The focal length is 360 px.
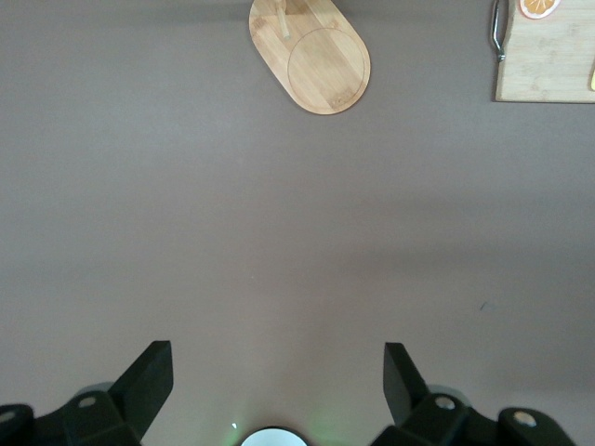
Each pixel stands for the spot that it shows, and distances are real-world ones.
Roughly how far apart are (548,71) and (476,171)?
7.00 inches

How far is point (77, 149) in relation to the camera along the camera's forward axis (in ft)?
1.97

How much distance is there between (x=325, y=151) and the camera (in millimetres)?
594

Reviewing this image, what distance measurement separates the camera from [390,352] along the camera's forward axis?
14.7cm

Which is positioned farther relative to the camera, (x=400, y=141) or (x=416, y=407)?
(x=400, y=141)

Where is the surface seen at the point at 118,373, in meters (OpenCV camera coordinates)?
(-0.347, 0.279, 0.681)

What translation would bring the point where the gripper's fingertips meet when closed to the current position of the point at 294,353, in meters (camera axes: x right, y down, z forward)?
(-0.001, 0.173, 0.503)

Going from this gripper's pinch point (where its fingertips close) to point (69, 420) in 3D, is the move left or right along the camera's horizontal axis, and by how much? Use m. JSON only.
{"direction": "left", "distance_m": 0.053}

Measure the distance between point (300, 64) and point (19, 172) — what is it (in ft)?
1.66

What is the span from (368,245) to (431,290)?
0.463 ft

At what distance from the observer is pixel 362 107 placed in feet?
1.90

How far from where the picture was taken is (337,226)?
2.030ft

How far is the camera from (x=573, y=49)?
0.54 meters

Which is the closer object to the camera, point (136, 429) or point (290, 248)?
point (136, 429)

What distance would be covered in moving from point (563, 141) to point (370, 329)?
17.78 inches

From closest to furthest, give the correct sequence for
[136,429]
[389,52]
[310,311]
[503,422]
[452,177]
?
[503,422] < [136,429] < [389,52] < [452,177] < [310,311]

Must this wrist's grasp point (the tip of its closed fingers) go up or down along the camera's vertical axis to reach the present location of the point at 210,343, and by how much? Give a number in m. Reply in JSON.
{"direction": "down", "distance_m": 0.153}

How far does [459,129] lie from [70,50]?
25.16 inches

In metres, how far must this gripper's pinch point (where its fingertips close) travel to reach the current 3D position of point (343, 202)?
0.47

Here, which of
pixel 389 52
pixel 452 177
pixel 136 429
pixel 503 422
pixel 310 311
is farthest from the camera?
pixel 310 311

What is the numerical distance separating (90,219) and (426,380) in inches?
26.59

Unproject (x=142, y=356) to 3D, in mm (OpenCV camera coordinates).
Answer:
(-59, 49, 134)

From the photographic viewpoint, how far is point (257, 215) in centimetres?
61.7

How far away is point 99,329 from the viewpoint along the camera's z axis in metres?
0.66

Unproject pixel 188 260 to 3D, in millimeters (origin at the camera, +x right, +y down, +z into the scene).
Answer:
(-198, 59, 635)

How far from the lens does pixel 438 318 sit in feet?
2.13

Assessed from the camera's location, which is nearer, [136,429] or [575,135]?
[136,429]
